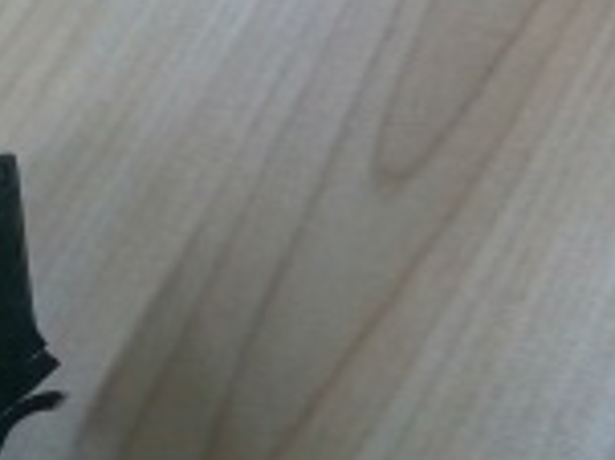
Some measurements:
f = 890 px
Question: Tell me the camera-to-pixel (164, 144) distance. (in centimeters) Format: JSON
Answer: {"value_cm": 12.1}

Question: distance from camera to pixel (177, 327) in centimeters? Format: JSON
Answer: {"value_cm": 11.2}

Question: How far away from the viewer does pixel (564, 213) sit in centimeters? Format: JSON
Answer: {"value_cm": 11.3}

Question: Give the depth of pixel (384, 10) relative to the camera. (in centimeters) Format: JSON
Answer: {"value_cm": 12.5}

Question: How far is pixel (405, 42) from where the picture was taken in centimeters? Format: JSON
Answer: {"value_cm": 12.3}

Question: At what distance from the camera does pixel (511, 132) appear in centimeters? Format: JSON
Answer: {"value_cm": 11.7}

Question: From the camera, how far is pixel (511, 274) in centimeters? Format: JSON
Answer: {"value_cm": 11.1}

